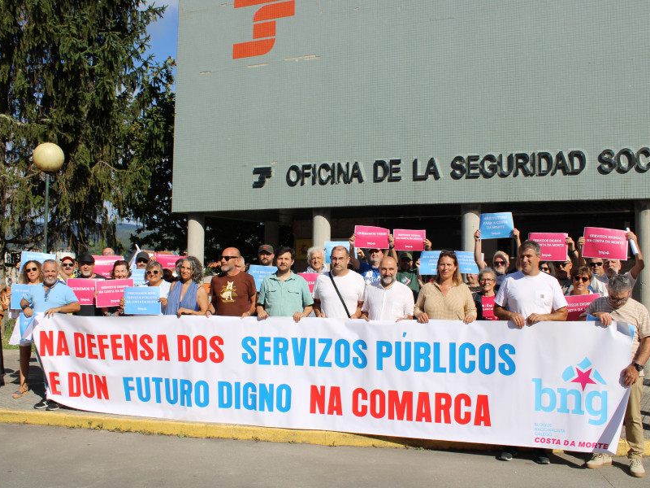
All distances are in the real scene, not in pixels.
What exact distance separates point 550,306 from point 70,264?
22.9ft

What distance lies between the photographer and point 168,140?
22.0 m

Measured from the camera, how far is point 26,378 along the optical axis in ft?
27.7

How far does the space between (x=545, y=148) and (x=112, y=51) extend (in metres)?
14.9

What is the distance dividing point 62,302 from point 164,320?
1.90 meters

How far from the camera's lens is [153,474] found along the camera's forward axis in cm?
532

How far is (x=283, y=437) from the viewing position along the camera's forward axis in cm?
645

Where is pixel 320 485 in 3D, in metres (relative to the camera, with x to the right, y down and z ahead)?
(-0.04, 1.95, 5.05)

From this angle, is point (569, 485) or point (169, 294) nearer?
point (569, 485)

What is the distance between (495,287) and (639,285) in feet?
19.1

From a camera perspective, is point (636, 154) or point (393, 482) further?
point (636, 154)

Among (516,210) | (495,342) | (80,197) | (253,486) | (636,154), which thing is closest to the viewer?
(253,486)

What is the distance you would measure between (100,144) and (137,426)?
17043 mm

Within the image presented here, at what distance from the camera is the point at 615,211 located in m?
15.1

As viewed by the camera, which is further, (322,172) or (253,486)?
(322,172)

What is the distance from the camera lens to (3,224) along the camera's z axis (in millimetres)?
20865

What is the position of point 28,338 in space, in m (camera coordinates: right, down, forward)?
(-3.90, 1.24, 8.23)

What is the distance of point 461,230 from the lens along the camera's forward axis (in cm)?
1598

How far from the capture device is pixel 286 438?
21.1 feet

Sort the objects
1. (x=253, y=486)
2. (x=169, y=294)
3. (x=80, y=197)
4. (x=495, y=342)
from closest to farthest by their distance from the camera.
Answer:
(x=253, y=486) → (x=495, y=342) → (x=169, y=294) → (x=80, y=197)

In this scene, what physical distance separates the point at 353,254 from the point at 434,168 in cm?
608

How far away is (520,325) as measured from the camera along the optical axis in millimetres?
5831

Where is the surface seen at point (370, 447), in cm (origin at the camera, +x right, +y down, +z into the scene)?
(45, 205, 629)
